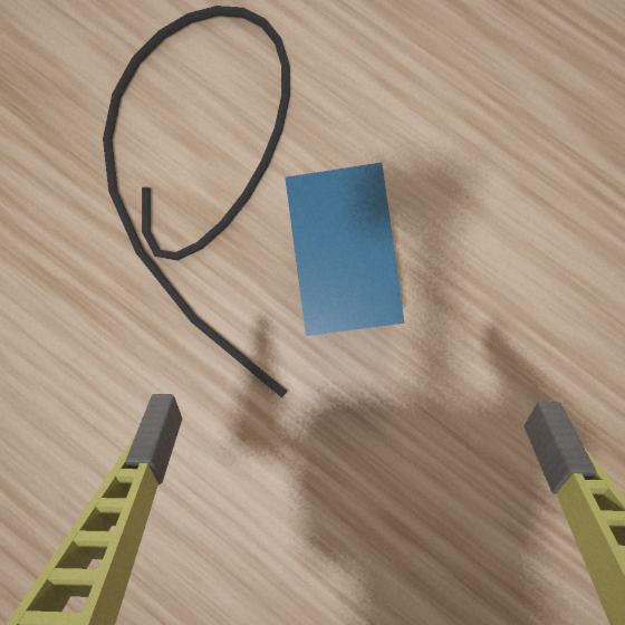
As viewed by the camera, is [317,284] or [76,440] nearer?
[317,284]

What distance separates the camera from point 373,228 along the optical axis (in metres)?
0.180

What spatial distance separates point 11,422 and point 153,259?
12.3 cm

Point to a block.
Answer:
(344, 249)

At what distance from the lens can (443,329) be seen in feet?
0.715

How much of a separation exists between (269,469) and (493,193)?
0.192 meters

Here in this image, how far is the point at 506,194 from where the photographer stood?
21.8 centimetres

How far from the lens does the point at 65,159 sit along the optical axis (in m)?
0.233

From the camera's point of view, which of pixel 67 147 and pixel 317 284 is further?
pixel 67 147

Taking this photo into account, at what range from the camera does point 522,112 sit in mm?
219

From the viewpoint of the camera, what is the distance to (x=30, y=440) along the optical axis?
9.04 inches

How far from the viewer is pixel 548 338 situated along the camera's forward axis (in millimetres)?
215

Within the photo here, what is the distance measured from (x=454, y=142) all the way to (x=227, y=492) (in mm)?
227

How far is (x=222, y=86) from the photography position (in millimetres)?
229

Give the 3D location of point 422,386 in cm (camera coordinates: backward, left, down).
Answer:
(-21.8, -5.9, 4.0)

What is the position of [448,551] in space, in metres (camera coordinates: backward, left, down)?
(-0.214, -0.071, 0.126)

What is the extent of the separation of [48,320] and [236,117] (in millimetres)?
156
